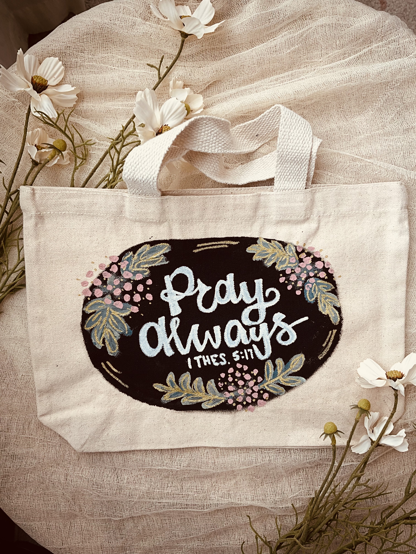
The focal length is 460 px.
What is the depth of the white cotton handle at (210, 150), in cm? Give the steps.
Edge pixels: (127, 156), (318, 149)
Real size ~ 15.2 cm
Size in pixels = sqrt((318 - 127)**2 + (156 - 149)**2) = 191 px
Distance = focal length * real size / size in pixels = 460 * 15.2 / 191 = 36.6 cm
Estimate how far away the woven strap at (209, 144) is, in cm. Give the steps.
Edge pixels: (129, 152), (319, 144)
Real size ~ 15.1 cm
Size in pixels = sqrt((319 - 129)**2 + (152 - 144)**2) = 190 px
Distance = focal length * real size / size in pixels = 460 * 15.1 / 190 = 36.6 cm
